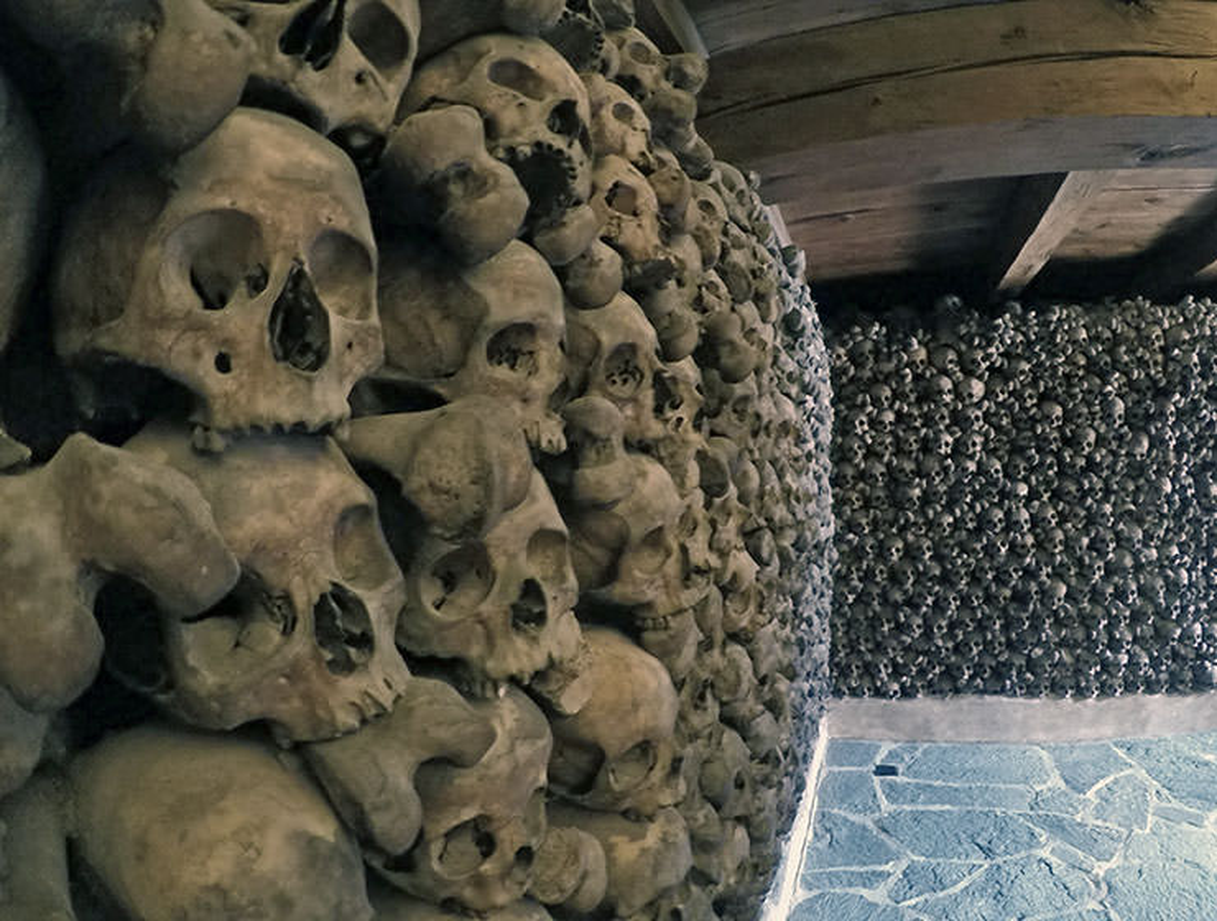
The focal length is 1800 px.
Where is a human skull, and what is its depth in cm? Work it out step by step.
Location: (229, 277)
Edges: (64, 240), (374, 306)
Apparent size = sqrt((374 - 64)**2 + (306 - 240)**2) = 317 px
Physical size ~ 14.5 cm
Depth = focal length * physical size / apparent size = 1800 * 14.5 / 317 = 82.3 cm
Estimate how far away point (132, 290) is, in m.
0.810
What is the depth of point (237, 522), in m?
0.814
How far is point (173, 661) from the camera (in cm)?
80.6
